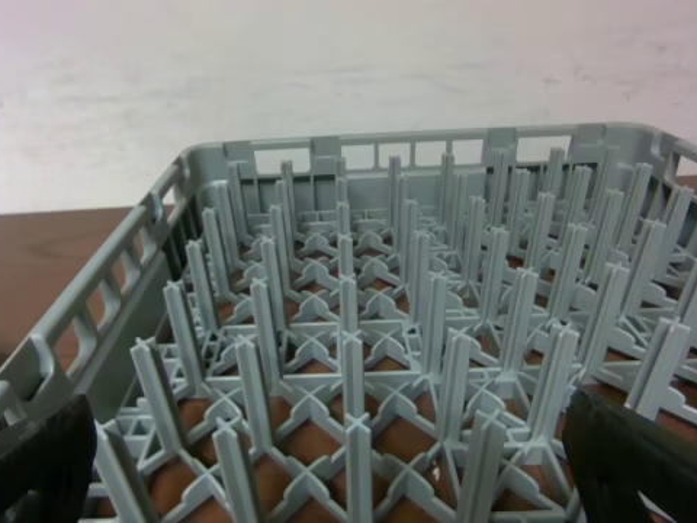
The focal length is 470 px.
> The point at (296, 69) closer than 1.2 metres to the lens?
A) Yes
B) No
A
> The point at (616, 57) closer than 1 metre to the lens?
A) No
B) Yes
B
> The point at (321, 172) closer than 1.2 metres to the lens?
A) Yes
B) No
A
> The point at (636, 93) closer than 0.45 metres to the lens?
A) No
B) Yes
A
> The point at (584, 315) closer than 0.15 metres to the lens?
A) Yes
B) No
B
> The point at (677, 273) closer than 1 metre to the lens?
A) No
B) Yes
B
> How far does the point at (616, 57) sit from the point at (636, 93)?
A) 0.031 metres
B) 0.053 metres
B
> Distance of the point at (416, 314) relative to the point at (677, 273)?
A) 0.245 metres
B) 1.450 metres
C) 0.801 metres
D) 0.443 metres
A
